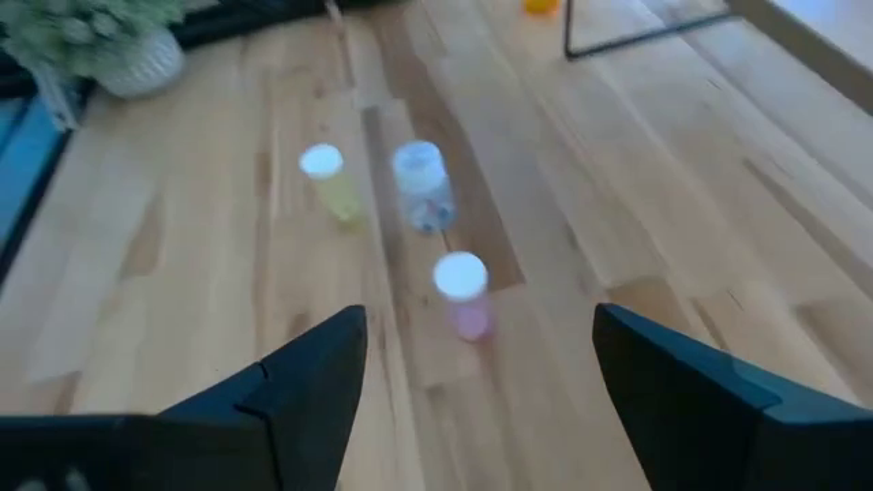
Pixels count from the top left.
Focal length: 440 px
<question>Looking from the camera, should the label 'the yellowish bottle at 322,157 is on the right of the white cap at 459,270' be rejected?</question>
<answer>yes</answer>
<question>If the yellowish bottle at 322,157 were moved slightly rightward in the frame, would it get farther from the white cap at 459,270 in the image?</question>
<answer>no</answer>
